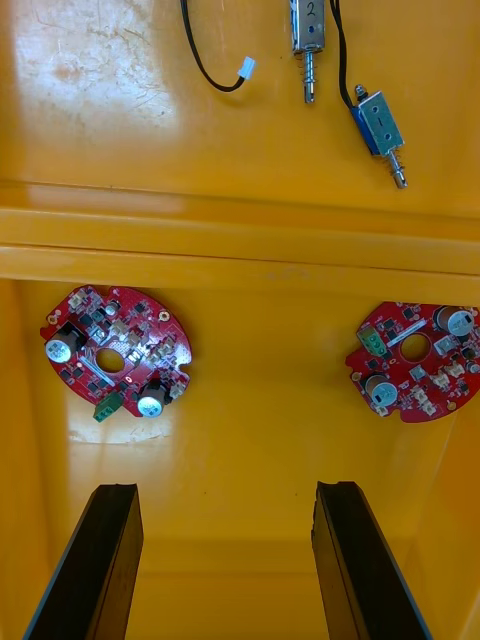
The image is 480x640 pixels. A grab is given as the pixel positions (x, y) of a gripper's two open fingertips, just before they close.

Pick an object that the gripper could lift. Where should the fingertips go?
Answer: [[228, 118], [232, 44]]

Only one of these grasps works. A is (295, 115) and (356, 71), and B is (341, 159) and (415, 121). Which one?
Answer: B

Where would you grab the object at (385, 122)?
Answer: [[348, 159], [409, 120]]

